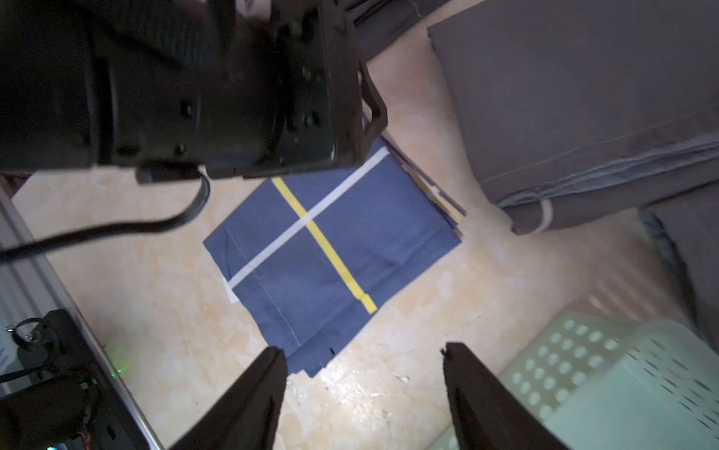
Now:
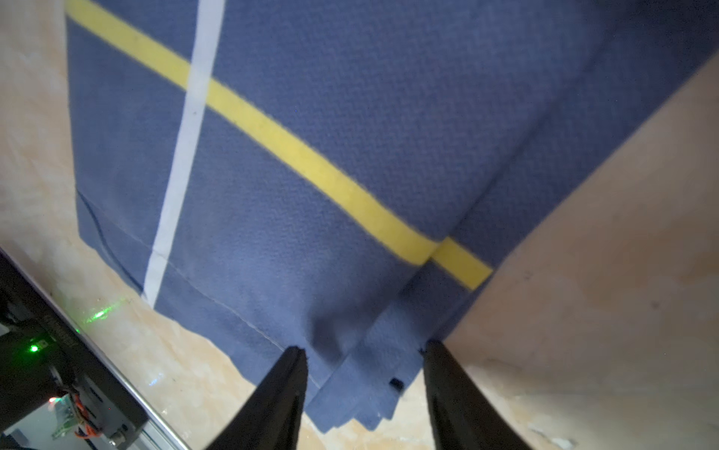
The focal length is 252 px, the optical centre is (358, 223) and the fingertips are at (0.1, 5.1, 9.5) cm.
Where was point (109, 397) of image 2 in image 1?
[126, 431]
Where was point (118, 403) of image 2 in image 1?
[131, 436]
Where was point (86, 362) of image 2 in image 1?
[113, 402]
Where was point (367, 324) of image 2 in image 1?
[331, 319]
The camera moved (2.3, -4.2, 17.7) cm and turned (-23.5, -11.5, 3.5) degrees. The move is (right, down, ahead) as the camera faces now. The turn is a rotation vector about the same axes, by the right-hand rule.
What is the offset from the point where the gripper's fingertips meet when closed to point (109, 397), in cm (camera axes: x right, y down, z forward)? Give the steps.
Same point in image 1: (126, 431)
Lens distortion: small
Corrected for the turn = (126, 431) rotated by (23.5, 11.5, -3.5) degrees = (244, 289)
Disparity in x = 244 - 109 = 135 px
Pixels from centre = 244 - 358 = -114 px
Depth = (focal length * move right - pixels from centre * move ahead) / disparity = (252 * 2.3 - (-114) * 17.7) / 135 = (579.6 - (-2017.8)) / 135 = 2597.4 / 135 = 19.2 cm
Right of the camera ≈ -19.1 cm
Down from the camera ≈ 12.4 cm
From the fingertips = (right, down, depth) - fingertips = (-19.1, 12.4, 19.2) - (0.1, 5.1, 9.5) = (-19.2, 7.3, 9.7) cm
Between the fingers? no
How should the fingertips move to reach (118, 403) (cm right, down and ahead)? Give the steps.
Same point in image 1: (131, 436)
Lens distortion: small
Corrected for the turn = (131, 436) rotated by (23.5, 11.5, -3.5) degrees = (248, 292)
Disparity in x = 248 - 118 = 130 px
Pixels from centre = 248 - 358 = -110 px
Depth = (focal length * move right - pixels from centre * move ahead) / disparity = (252 * 2.3 - (-110) * 17.7) / 130 = (579.6 - (-1947)) / 130 = 2526.6 / 130 = 19.4 cm
Right of the camera ≈ -18.6 cm
Down from the camera ≈ 13.0 cm
From the fingertips = (right, down, depth) - fingertips = (-18.6, 13.0, 19.4) - (0.1, 5.1, 9.5) = (-18.7, 7.9, 9.9) cm
Between the fingers? no
